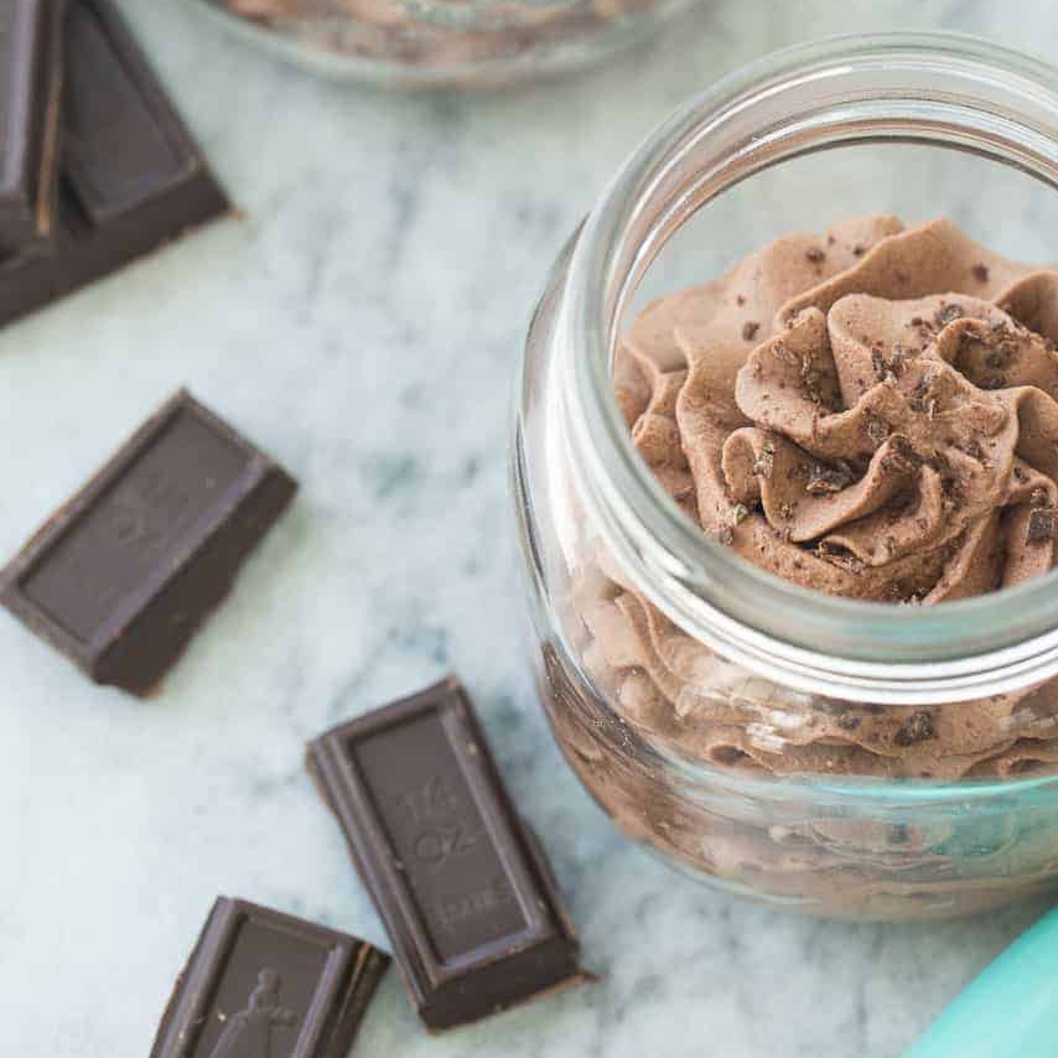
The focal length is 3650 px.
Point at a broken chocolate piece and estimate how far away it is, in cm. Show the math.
Pixel: (444, 859)
Endpoints: (377, 711), (511, 1001)
Size in pixels = sqrt((511 - 377)^2 + (1001 - 711)^2) = 319 px
True size ≈ 3.6 cm
Distance from the camera = focal length * true size / size in pixels = 3650 * 3.6 / 319 = 41.2 cm
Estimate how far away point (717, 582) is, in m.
0.348
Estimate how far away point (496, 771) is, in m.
0.413
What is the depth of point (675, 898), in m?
0.415
